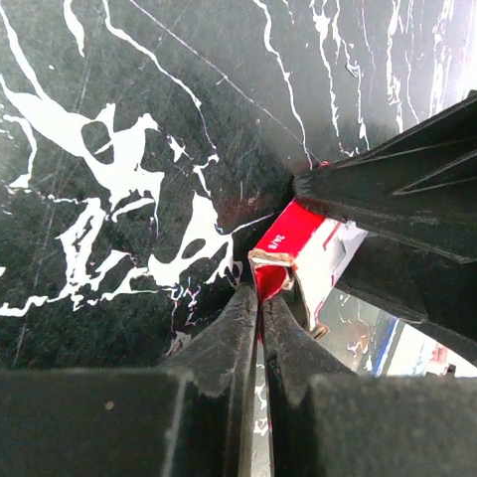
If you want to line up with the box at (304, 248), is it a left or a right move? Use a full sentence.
Relative to my fingers, the box at (304, 248) is on my right.

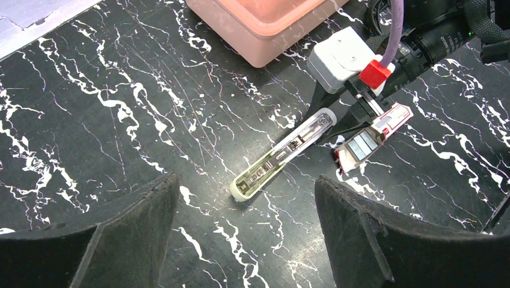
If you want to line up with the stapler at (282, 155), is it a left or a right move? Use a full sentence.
Relative to my fingers, the stapler at (282, 155) is on my right.

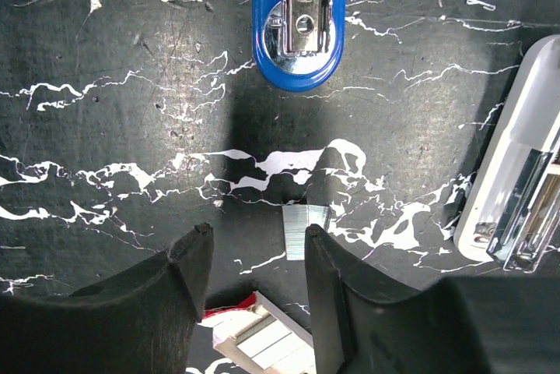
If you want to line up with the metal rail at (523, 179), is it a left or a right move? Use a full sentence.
Relative to my fingers, the metal rail at (523, 179) is on my right.

